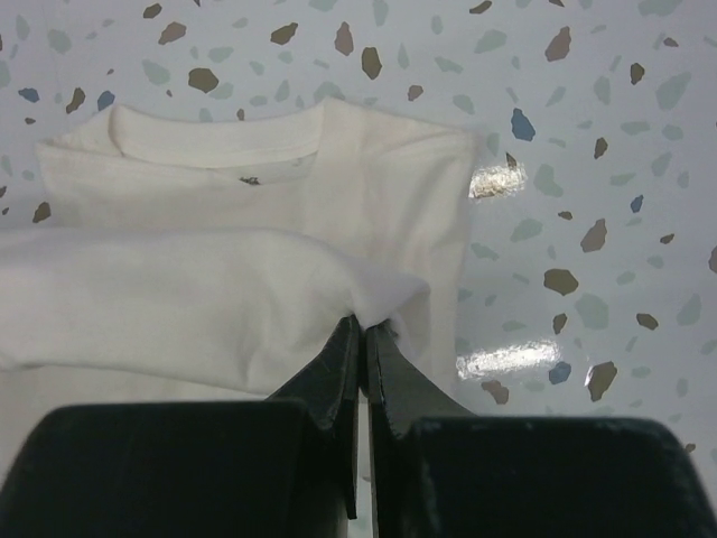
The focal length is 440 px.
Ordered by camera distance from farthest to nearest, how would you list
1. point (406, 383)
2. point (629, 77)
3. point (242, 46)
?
point (242, 46), point (629, 77), point (406, 383)

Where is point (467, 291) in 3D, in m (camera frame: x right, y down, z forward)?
(0.063, 0.010, 0.279)

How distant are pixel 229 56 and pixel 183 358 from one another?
0.22 m

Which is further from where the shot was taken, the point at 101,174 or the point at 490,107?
the point at 101,174

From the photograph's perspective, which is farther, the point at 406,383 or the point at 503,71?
the point at 503,71

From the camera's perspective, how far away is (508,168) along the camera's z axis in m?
0.27

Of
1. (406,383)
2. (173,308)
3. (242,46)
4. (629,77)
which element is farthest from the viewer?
(242,46)

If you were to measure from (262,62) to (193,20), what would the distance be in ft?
0.18

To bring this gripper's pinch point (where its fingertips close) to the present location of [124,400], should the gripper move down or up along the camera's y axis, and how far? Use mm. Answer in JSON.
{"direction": "down", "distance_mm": 68}

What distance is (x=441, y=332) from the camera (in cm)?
27.3

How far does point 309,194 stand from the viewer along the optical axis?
0.29 metres

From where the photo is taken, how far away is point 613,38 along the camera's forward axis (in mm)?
264

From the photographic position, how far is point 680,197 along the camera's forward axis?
10.40 inches

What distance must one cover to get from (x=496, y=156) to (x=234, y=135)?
0.557 ft

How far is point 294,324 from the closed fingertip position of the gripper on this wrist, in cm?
2.4

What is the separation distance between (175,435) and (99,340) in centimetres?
15.0

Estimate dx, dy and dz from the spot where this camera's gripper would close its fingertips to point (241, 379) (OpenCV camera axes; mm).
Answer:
(-44, 19, 8)

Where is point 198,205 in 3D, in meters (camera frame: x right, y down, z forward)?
(-0.113, -0.047, 0.294)

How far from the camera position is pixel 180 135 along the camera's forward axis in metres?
0.29

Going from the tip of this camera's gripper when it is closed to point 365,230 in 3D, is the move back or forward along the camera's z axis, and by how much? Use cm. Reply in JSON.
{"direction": "forward", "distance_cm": 13.5}

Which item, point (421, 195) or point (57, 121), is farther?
point (57, 121)

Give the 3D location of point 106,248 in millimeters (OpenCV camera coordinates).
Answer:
(-97, -10, 162)

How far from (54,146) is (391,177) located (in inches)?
9.28

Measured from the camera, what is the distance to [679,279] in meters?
0.27

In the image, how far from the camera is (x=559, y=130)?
27.0 cm

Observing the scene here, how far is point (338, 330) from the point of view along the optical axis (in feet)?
0.42

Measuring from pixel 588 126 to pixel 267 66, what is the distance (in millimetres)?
207
